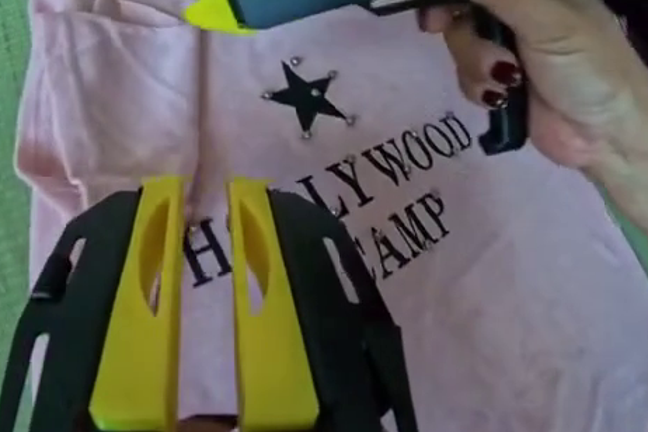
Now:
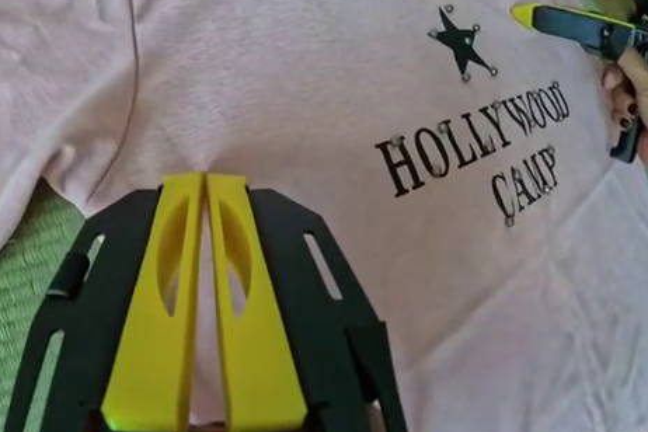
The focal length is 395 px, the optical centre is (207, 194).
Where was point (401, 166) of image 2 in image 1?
[202, 253]
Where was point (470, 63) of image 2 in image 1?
[318, 117]
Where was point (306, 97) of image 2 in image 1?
[91, 196]
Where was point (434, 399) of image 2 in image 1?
out of view
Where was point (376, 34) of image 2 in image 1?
[188, 111]
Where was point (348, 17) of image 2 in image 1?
[156, 100]
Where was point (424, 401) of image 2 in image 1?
out of view
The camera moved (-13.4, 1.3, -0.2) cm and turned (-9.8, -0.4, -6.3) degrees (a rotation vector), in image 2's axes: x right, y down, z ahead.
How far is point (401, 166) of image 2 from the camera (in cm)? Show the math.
Same point in image 1: (202, 253)
Lens distortion: too large to triangulate
Depth ≈ 24.9 cm
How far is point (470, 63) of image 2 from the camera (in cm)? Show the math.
Same point in image 1: (318, 117)
Lens distortion: too large to triangulate
Depth ≈ 29.6 cm
